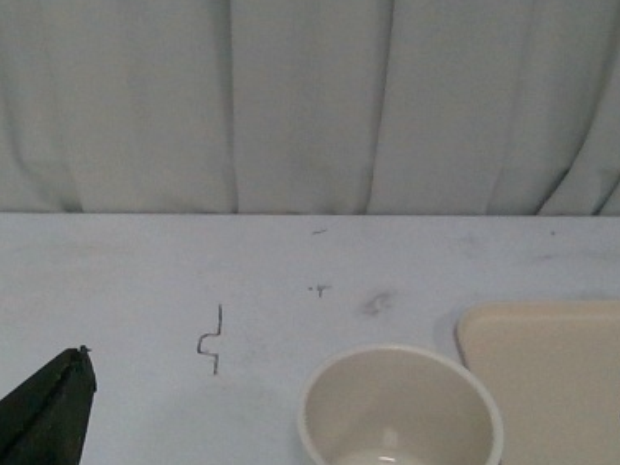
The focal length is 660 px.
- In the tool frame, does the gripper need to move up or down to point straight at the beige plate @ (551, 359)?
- down
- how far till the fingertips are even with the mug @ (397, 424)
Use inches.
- 7.2 inches
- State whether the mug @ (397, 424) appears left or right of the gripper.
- right
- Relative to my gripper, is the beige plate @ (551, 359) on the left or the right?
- right
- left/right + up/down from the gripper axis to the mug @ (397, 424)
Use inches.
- right 2.2 inches and down 8.9 inches
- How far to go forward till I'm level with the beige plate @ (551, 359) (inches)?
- 10.5 inches
